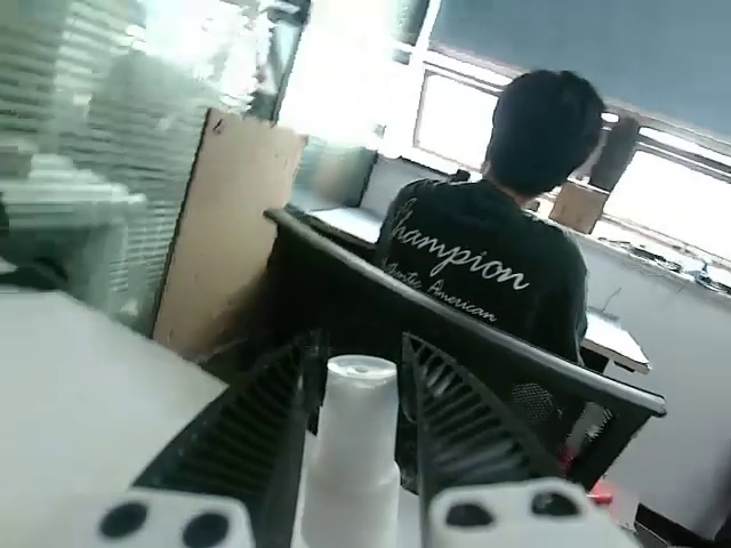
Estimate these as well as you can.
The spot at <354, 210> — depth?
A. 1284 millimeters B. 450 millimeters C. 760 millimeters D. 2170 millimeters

D. 2170 millimeters

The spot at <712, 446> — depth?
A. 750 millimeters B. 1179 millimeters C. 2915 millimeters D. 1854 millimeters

D. 1854 millimeters

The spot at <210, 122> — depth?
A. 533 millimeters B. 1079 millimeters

B. 1079 millimeters

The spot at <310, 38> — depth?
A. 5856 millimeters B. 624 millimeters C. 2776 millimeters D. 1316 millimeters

D. 1316 millimeters

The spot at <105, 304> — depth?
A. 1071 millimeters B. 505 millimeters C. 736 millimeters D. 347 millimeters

A. 1071 millimeters

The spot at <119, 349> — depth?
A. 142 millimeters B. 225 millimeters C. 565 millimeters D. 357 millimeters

C. 565 millimeters

